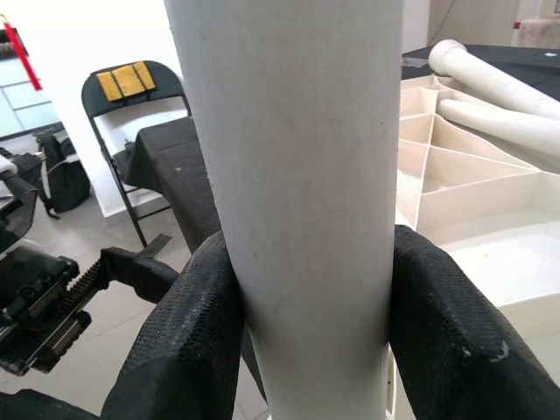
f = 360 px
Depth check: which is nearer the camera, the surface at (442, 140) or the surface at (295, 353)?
the surface at (295, 353)
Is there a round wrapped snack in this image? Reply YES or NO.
NO
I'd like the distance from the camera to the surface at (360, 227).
~61 mm
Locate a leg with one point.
(297, 193)
